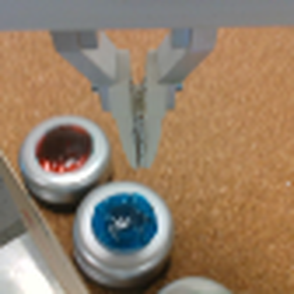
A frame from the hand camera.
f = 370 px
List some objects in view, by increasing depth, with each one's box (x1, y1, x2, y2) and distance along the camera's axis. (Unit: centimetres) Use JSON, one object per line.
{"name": "silver jar with blue lid", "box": [74, 182, 175, 287], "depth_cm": 22.9}
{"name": "silver jar with blue lid", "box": [18, 116, 112, 206], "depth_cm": 26.6}

